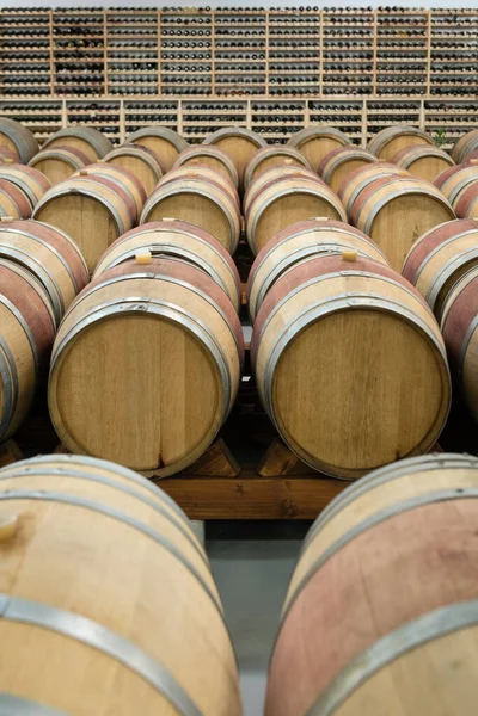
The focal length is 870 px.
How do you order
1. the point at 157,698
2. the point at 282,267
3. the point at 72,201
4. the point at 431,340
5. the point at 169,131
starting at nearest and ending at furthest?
the point at 157,698, the point at 431,340, the point at 282,267, the point at 72,201, the point at 169,131

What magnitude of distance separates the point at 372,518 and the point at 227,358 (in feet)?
4.88

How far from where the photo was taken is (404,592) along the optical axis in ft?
4.52

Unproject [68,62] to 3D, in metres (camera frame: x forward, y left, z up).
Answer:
(12.89, 2.52, 4.37)

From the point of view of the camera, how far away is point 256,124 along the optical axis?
11.4 metres

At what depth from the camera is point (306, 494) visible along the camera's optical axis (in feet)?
10.4

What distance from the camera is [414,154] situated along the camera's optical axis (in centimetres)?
743

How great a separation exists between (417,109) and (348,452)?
1000cm

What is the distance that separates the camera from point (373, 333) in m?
2.90

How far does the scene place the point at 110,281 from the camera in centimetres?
312

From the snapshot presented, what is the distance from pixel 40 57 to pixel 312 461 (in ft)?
37.1

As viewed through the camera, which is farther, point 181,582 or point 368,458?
point 368,458

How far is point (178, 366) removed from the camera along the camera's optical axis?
9.70 ft

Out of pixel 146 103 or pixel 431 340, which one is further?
pixel 146 103

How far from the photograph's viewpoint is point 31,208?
6086 mm

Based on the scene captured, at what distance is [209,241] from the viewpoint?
395 centimetres

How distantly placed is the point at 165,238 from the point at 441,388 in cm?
143

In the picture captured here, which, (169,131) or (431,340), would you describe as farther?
(169,131)

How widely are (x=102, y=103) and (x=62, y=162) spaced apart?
16.9 ft

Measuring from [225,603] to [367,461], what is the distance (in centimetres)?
69

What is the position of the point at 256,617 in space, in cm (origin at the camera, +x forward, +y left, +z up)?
(292, -6, -87)

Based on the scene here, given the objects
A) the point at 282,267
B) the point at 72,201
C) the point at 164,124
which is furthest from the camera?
the point at 164,124

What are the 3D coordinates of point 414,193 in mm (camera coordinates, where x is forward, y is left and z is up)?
(4992, -1003, 941)
